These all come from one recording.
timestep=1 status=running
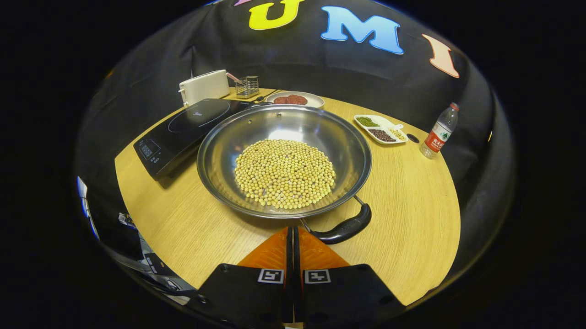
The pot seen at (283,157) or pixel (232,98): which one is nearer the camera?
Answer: pot seen at (283,157)
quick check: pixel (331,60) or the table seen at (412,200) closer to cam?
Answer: table seen at (412,200)
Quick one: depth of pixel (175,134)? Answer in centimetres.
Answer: 25.5
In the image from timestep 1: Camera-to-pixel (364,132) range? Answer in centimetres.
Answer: 38.8
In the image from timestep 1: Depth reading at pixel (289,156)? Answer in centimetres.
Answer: 27.5
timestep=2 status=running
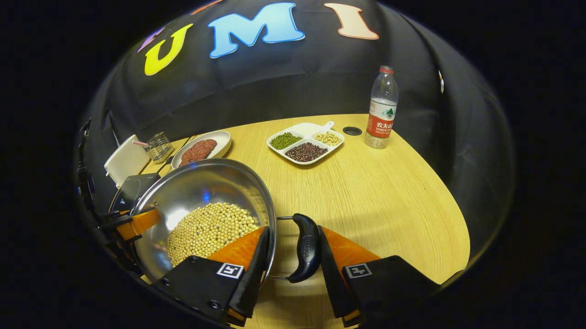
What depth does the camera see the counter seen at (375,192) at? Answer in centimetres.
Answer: 22.3
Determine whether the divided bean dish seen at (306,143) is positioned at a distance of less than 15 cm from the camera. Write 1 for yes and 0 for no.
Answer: 0
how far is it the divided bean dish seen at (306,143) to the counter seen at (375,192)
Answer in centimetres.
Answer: 21.0
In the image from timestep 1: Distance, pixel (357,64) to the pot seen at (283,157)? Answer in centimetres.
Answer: 57.2
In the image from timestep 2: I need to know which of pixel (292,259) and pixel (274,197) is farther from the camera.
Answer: pixel (274,197)
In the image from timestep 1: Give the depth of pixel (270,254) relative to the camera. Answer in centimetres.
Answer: 9.3
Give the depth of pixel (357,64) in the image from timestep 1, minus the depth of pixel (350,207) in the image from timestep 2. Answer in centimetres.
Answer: 21.3
